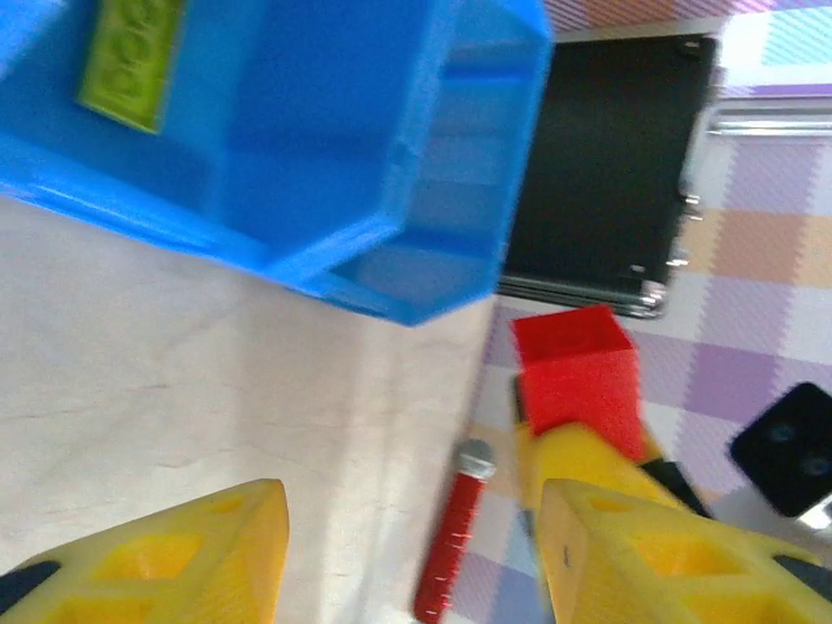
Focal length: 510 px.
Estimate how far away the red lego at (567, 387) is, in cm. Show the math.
Actual span ≈ 3.2 cm
Edges: (522, 393), (637, 380)
Span in the image = √((637 - 522)² + (393 - 380)²) = 116 px
Depth = focal length · actual span / span in the image = 510 · 3.2 / 116 = 14.1 cm
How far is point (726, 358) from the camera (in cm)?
60.5
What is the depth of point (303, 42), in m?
0.263
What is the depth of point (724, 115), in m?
0.630
